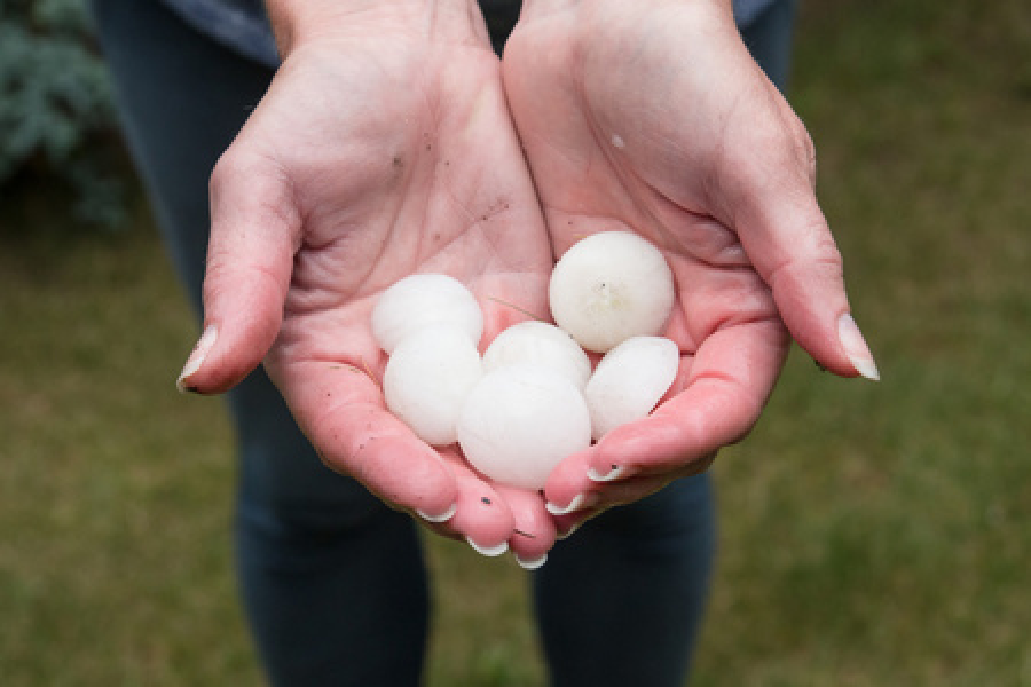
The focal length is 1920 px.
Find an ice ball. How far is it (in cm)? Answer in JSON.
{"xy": [523, 424], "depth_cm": 50.0}
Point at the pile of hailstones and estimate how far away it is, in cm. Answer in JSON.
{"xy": [532, 360], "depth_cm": 52.9}
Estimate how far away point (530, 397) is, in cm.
50.9
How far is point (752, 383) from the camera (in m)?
0.48
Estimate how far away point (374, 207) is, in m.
0.54
